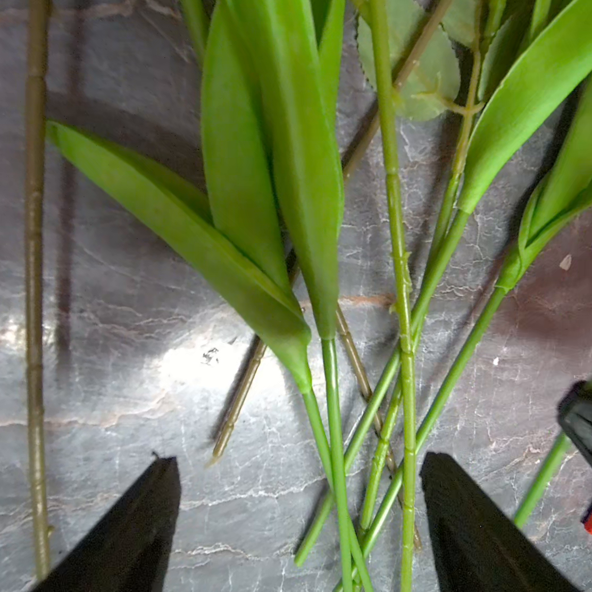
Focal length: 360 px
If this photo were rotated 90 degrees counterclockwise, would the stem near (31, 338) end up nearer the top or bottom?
bottom
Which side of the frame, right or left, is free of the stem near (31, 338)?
right
